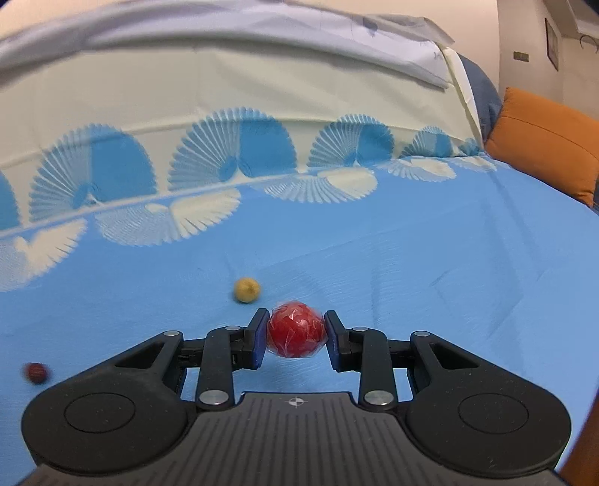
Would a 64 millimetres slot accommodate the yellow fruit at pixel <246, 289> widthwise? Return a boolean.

True

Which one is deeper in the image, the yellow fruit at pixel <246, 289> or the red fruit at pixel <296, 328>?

The yellow fruit.

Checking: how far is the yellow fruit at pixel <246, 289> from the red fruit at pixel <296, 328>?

154 millimetres.

